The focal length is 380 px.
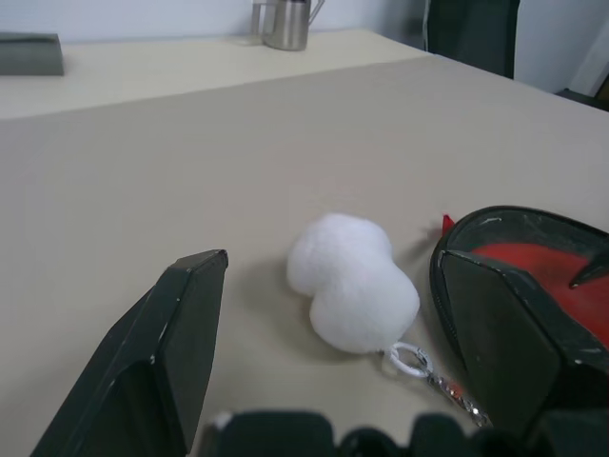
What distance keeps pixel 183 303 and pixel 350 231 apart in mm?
110

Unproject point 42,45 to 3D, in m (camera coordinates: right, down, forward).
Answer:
(-0.269, -0.190, 0.374)

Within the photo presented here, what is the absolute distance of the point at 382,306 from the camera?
15.4cm

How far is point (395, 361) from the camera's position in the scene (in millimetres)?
163

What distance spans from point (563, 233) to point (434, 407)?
160 mm

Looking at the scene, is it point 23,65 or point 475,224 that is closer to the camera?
point 475,224

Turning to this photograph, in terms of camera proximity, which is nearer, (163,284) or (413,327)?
(163,284)

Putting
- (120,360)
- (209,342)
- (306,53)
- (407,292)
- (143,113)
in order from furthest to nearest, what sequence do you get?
(306,53) → (143,113) → (407,292) → (209,342) → (120,360)

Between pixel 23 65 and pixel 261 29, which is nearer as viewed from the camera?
pixel 23 65

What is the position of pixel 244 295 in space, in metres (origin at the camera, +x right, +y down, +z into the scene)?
(-0.031, 0.033, 0.186)

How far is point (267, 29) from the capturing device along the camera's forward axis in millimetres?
583

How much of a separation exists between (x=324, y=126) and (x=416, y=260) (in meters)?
0.189

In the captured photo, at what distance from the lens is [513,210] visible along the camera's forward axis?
240mm

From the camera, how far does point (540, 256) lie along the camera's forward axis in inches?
9.11

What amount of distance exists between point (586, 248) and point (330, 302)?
188 millimetres

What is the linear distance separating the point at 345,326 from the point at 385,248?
0.042 m

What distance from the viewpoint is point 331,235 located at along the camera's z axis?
6.61 inches

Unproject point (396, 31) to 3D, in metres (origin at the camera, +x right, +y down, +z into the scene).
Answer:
(0.213, -0.467, 0.867)

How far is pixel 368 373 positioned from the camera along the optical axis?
6.41 inches

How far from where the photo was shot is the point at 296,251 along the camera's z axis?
0.173m

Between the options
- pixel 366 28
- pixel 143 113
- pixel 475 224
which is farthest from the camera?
pixel 366 28

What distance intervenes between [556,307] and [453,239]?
0.498ft

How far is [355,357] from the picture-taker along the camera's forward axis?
0.168 meters
